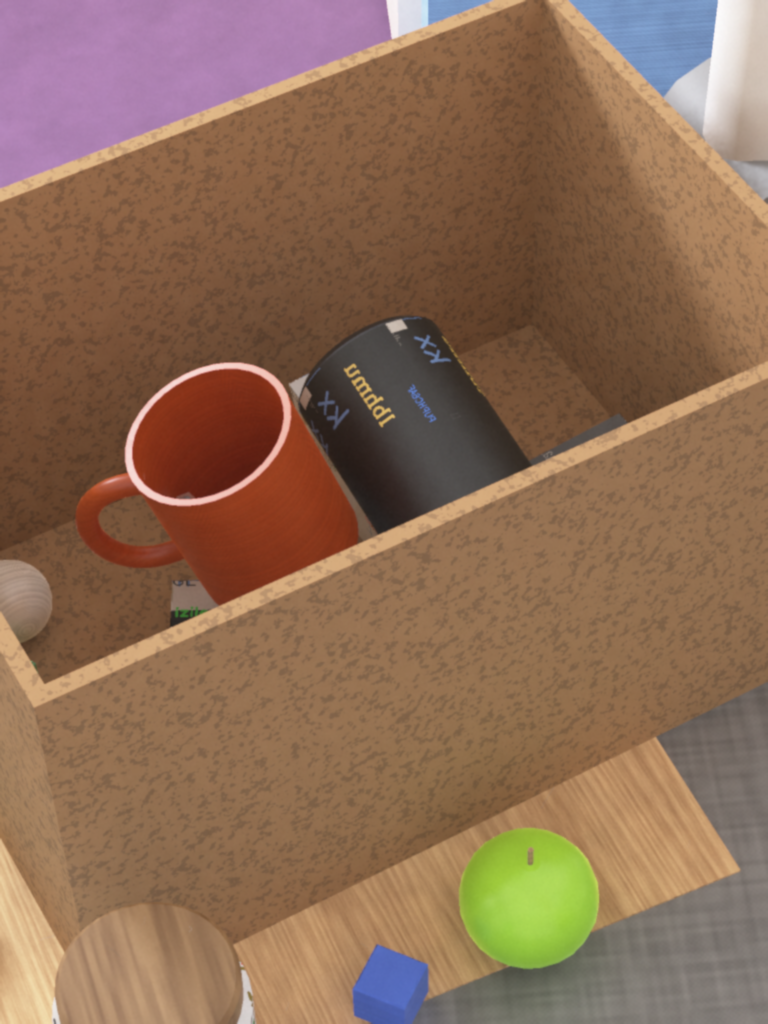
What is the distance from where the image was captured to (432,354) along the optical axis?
45.64 inches

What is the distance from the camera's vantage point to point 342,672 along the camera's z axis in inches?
40.74

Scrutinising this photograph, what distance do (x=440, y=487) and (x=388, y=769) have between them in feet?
0.405

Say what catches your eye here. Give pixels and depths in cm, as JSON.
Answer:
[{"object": "mug", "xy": [211, 457], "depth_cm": 114.6}, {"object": "can", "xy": [405, 421], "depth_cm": 113.9}]

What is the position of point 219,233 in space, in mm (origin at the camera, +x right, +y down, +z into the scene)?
(-76, -128, 1205)

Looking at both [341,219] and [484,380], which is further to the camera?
[484,380]

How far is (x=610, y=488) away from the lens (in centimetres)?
104.3

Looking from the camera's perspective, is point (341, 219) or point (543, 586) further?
point (341, 219)

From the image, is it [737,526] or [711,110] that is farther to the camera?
[711,110]

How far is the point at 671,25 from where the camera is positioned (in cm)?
267.7

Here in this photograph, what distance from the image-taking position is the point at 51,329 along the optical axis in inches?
46.91

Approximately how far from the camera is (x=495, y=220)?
1299mm

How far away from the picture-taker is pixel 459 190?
1.269 metres

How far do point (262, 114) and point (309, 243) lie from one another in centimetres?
9.1

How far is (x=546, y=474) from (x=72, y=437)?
0.316m

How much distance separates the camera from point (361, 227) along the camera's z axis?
1251mm

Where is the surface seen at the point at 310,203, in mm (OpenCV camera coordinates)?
(-34, -144, 1222)

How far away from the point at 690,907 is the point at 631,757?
0.269 feet
